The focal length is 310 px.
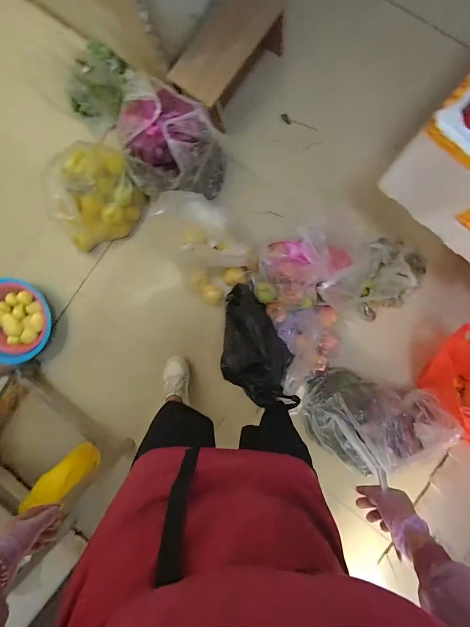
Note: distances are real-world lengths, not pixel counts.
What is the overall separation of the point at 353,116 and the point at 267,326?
0.902m

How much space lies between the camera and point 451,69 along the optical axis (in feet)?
3.615

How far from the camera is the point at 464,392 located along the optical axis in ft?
3.603

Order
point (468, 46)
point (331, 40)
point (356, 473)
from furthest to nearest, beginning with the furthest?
point (331, 40), point (468, 46), point (356, 473)

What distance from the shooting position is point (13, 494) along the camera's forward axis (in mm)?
1317

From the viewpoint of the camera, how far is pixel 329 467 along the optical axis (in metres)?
0.995

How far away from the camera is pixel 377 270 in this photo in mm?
1056

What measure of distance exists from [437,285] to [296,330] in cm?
57.8

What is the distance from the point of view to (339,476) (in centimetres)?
97.2

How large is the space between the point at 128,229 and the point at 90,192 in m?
0.182

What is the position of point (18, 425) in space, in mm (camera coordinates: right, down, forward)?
(-950, 493, 1346)

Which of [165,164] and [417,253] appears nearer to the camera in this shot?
[165,164]

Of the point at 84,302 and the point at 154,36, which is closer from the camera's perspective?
the point at 154,36

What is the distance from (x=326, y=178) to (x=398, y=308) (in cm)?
57.7

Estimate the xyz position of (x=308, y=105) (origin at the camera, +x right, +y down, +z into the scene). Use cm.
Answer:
(29.7, -83.9, 123.6)

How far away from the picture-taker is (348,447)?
3.295 feet

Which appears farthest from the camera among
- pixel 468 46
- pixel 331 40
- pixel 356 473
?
pixel 331 40

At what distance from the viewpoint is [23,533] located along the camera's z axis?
44.3cm

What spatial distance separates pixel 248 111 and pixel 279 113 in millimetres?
134

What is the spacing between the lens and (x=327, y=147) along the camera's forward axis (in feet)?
3.906

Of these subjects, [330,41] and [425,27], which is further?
[330,41]

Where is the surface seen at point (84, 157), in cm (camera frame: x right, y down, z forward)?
(-52.0, -53.5, 105.5)

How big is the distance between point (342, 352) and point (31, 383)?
121.6 centimetres
